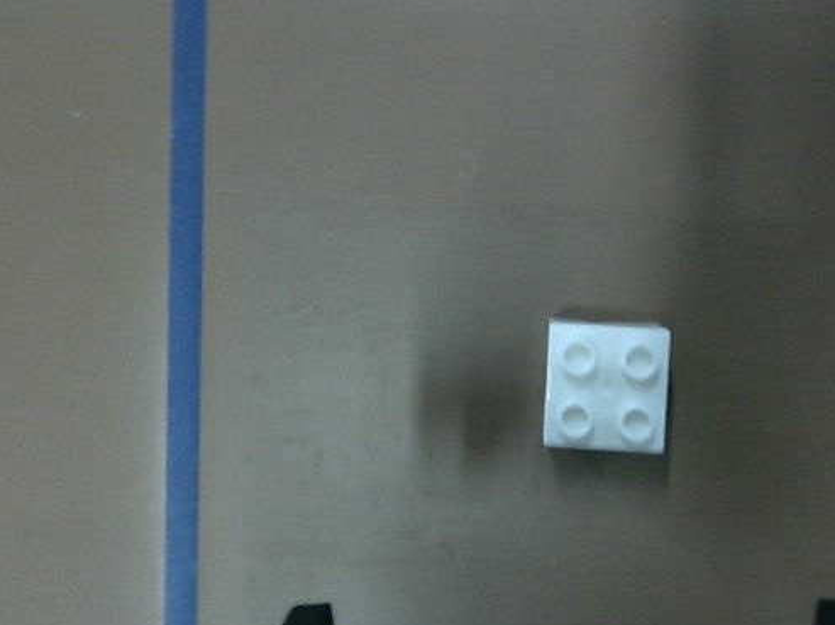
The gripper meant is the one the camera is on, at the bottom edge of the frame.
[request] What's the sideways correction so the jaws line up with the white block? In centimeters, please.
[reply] For the fingers to line up with the white block, the hand should shift 1 cm to the right.
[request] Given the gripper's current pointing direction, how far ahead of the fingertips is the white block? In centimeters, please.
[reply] Along the gripper's pointing direction, the white block lies ahead of the fingertips by 5 cm.
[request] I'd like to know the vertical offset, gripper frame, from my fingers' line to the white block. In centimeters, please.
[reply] In the end effector frame, the vertical misalignment between the approach axis and the white block is 3 cm up.
